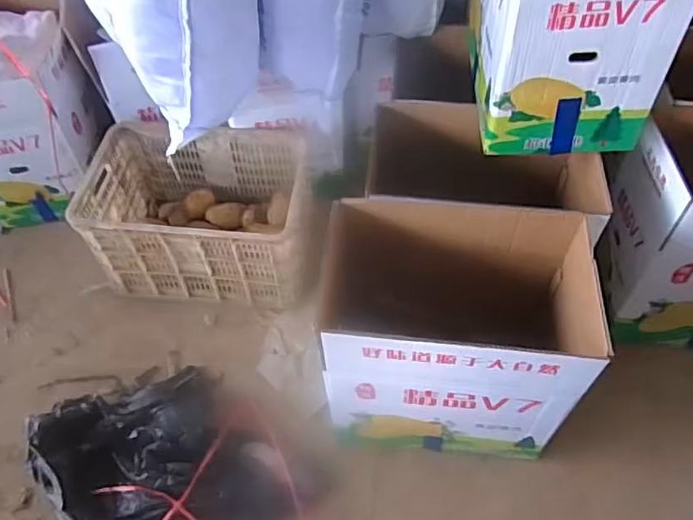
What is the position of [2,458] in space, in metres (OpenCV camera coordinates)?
(-0.745, 0.431, 1.249)

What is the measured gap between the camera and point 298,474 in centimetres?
120.9

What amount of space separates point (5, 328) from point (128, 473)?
0.564 meters

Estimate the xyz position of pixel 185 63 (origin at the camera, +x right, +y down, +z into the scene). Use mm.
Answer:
(-285, -350, 1020)

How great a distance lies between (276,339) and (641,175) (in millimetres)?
905

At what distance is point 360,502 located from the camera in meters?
1.162

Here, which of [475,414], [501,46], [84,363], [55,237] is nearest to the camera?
[501,46]

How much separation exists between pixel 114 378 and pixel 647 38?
1.299 meters

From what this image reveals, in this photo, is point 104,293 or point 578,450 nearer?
point 578,450

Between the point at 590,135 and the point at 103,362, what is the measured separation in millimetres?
1200

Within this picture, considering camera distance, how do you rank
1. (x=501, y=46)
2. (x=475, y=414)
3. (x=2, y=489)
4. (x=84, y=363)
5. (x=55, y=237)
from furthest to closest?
(x=55, y=237)
(x=84, y=363)
(x=2, y=489)
(x=475, y=414)
(x=501, y=46)

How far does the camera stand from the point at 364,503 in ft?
3.811

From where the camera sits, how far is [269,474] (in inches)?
47.59

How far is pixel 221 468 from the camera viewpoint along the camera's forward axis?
1205mm

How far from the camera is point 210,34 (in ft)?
3.336

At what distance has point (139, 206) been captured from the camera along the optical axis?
1.633 meters

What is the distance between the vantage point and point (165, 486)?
1.167 m

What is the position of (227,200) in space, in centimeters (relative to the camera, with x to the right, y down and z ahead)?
(-33.2, -16.7, 160.6)

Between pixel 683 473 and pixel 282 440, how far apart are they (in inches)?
34.84

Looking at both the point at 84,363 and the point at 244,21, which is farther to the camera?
the point at 84,363

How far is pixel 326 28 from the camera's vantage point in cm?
111.8

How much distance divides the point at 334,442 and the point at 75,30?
119.9cm

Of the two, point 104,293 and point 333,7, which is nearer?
point 333,7
